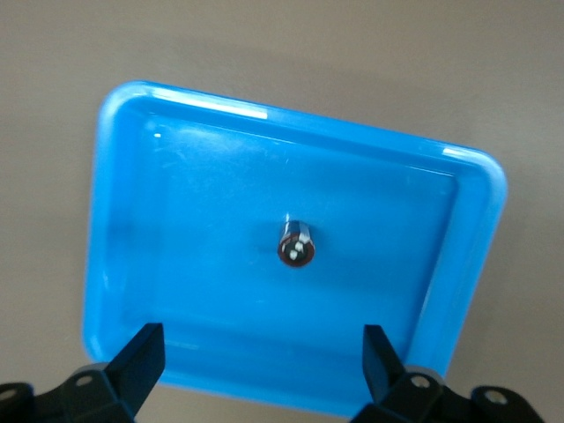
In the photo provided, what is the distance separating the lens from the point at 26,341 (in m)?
0.34

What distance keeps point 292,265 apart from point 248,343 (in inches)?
4.47

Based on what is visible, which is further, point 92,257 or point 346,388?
point 346,388

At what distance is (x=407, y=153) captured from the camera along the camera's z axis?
0.883ft

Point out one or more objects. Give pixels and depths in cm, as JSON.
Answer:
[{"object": "blue tray", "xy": [131, 177], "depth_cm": 29.6}, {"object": "capacitor", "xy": [295, 243], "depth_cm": 27.1}]

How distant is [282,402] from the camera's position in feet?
1.04

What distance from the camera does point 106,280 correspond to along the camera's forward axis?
0.30 m

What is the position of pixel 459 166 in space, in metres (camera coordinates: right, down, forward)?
(0.141, -0.040, 0.275)

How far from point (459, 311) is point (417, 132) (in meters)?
0.16

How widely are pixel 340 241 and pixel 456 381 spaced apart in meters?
0.19

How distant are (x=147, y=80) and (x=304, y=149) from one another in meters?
0.14

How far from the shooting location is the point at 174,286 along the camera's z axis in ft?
1.06

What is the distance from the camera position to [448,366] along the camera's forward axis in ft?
1.02

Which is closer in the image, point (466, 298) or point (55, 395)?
point (55, 395)

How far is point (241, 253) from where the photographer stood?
1.039 feet

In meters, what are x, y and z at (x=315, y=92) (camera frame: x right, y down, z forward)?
(0.025, -0.103, 0.286)

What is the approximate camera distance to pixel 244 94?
0.940 feet
